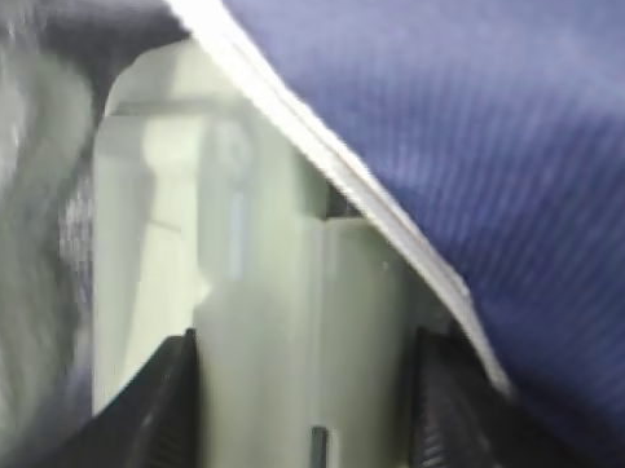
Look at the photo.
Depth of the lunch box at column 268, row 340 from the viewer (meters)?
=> 0.092 m
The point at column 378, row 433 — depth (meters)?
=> 0.096 m
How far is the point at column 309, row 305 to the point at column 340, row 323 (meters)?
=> 0.005 m
